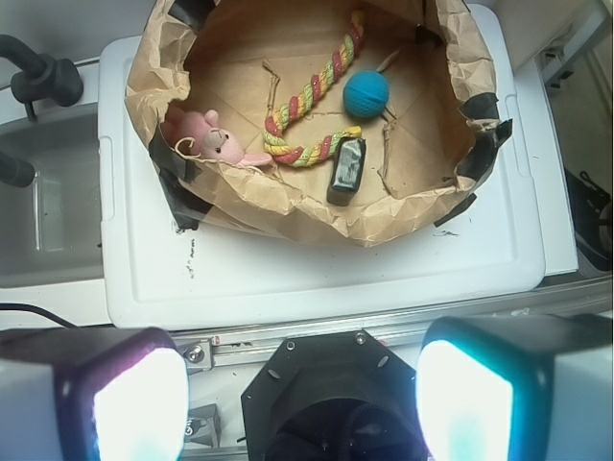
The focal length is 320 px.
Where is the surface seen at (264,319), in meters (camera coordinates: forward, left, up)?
(0.277, 0.024, -0.074)

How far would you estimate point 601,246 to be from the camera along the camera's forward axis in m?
0.295

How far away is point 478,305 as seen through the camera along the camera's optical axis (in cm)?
28.7

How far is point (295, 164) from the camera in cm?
28.9

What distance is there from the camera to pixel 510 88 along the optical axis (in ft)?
1.007

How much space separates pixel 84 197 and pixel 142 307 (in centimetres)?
12.3

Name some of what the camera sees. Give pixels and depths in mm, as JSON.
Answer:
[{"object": "black box", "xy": [346, 170], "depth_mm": 265}, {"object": "white lid", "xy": [318, 273], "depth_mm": 283}]

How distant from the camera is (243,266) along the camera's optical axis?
0.922 feet

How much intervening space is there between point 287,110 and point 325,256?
0.136 metres

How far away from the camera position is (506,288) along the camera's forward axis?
0.948 ft

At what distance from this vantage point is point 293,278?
0.282 m

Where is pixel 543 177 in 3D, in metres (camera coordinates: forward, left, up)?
(0.300, -0.253, 0.058)

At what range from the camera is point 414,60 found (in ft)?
0.973

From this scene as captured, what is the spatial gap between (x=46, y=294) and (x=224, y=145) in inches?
8.71

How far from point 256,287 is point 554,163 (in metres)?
0.323
